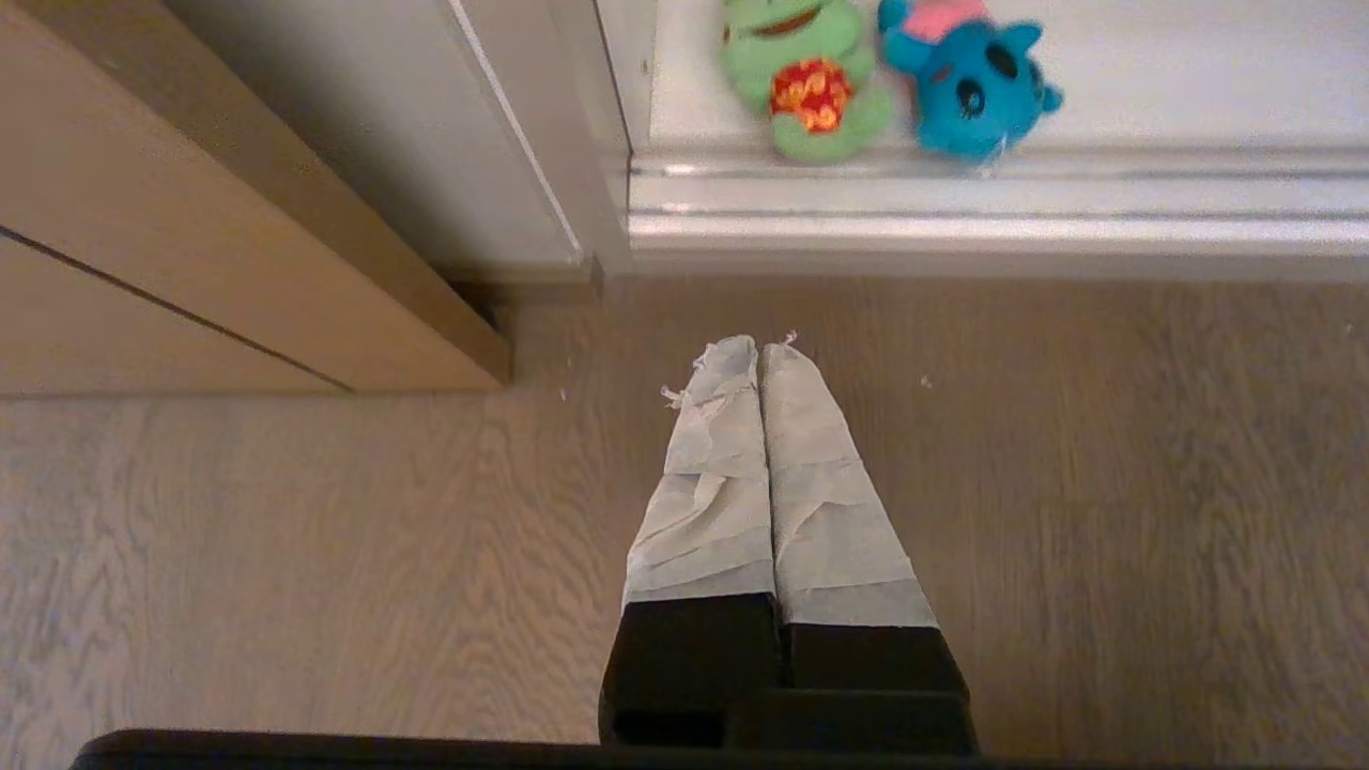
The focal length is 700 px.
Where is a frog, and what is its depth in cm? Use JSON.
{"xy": [800, 57], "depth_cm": 60.1}
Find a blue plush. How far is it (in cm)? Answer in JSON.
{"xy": [986, 94], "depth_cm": 56.9}
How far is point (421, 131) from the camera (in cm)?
45.0
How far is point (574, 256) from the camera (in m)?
0.652
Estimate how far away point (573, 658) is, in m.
0.640
